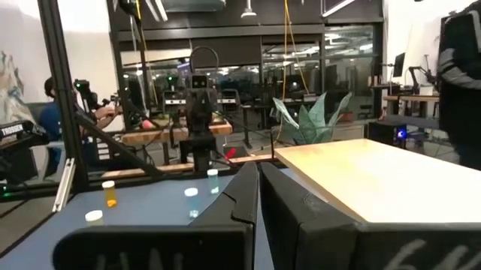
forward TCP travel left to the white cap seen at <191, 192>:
34.3 cm
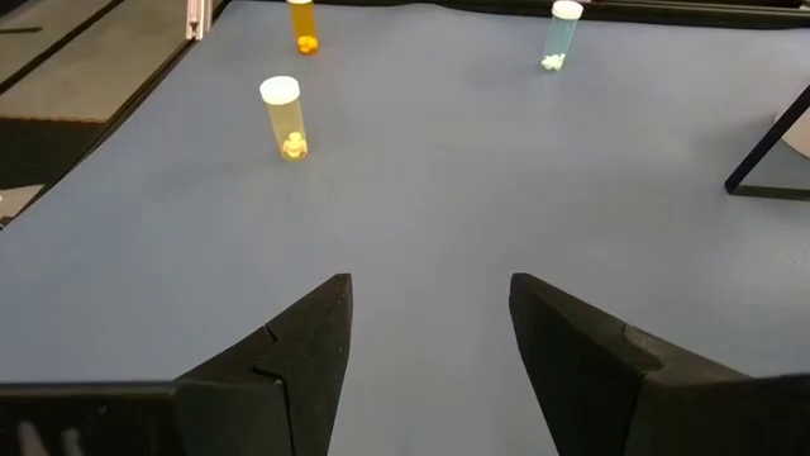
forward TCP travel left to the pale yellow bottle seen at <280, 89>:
21.2 cm
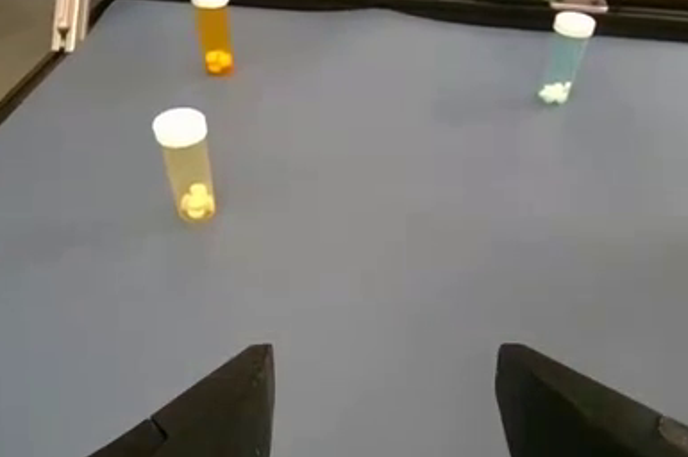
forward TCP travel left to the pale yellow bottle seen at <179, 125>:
21.4 cm
